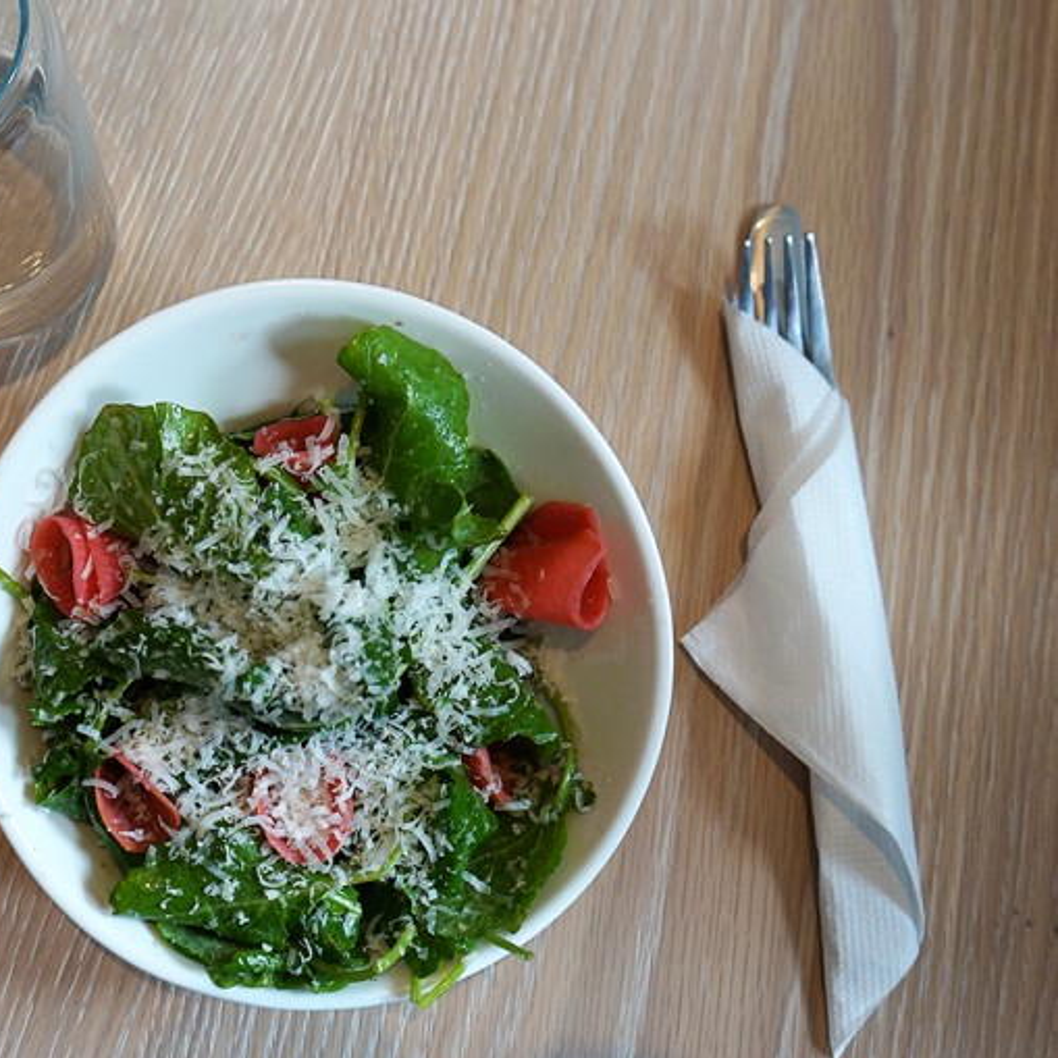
Could a parallel gripper set to 400 mm close around the salad in bowl at pixel x=306, y=657? Yes or no? -> yes
Could a parallel gripper set to 48 mm close around the fork at pixel x=786, y=285? Yes or no? -> yes
Give an estimate of the overall length of the white napkin at pixel x=820, y=666. Report lengths in millimetres. No need to be exact. -> around 197 mm
Of the salad in bowl at pixel x=306, y=657 and the fork at pixel x=786, y=285, which has the smaller depth? -> the salad in bowl
